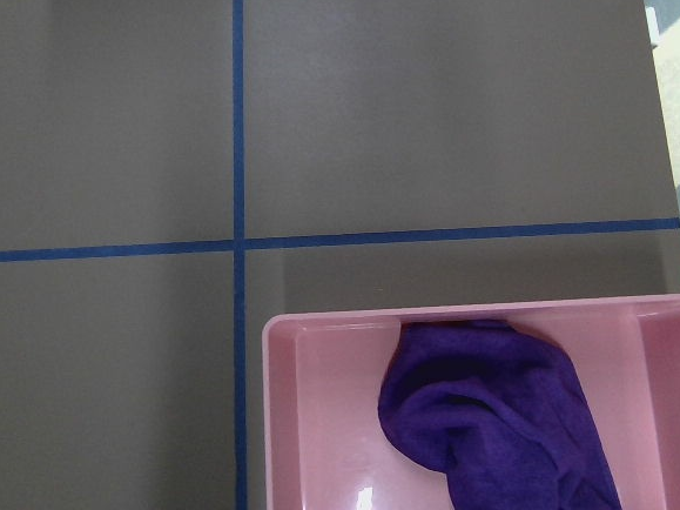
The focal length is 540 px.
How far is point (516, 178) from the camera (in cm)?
50.4
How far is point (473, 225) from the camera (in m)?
0.497
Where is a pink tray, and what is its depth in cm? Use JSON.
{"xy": [648, 354], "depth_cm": 46.2}
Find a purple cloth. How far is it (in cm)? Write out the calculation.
Pixel: (484, 404)
Edge pixels: (379, 415), (590, 415)
Size in the image = 590 - 379 = 211 px
Physical size ≈ 16.8 cm
Depth = focal length × physical size / size in the image = 540 × 16.8 / 211 = 43.0 cm
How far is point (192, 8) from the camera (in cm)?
54.2
